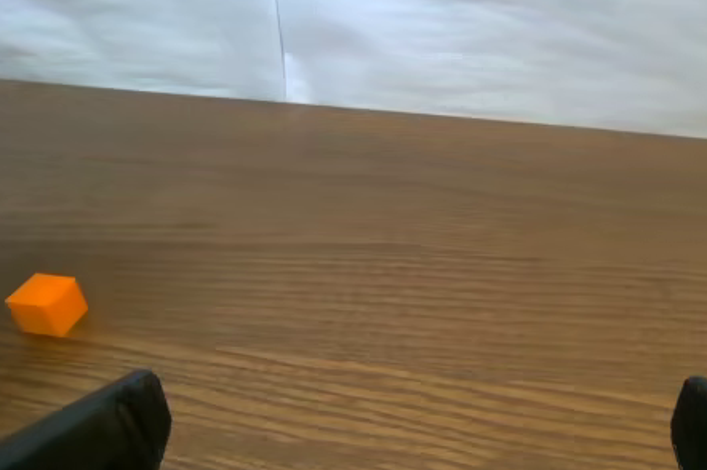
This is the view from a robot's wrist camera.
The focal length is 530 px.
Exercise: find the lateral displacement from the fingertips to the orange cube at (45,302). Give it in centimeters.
22.3 centimeters left
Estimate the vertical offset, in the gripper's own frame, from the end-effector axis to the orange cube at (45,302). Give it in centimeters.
10.2 centimeters down
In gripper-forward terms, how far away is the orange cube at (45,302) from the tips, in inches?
Roughly 6.9 inches
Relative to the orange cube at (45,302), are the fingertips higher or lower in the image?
Lower
